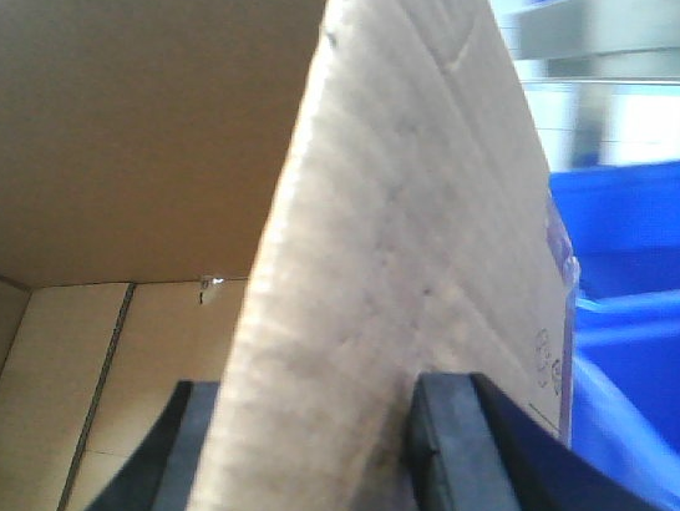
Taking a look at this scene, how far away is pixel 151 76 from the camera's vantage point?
221 millimetres

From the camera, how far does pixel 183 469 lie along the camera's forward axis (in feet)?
0.267

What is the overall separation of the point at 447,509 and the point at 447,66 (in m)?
0.083

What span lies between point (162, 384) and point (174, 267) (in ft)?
0.231

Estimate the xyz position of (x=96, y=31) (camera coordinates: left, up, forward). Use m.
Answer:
(0.083, 0.076, 0.209)

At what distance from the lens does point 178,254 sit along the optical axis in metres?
0.361

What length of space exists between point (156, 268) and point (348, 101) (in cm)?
31.0

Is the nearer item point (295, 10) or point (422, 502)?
point (422, 502)

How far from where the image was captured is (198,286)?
0.395 metres

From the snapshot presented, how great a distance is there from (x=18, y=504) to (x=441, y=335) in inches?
14.08

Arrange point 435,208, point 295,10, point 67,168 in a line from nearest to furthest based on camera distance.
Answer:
1. point 435,208
2. point 295,10
3. point 67,168

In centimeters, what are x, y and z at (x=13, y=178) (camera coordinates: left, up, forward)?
(17.2, 4.0, 32.4)

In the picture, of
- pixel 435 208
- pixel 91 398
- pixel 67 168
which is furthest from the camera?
pixel 91 398

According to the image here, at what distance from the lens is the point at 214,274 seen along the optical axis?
1.245ft

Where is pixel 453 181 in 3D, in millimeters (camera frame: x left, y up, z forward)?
(-23, 15, 128)

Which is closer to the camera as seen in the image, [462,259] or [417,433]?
[417,433]

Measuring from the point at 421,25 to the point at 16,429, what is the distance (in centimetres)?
39.7

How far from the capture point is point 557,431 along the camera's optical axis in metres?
0.230

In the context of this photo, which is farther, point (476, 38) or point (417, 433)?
point (476, 38)

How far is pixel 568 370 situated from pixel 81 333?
0.316 meters

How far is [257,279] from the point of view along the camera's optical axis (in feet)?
0.266

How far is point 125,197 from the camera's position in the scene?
0.319 metres

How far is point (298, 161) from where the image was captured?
8.6cm
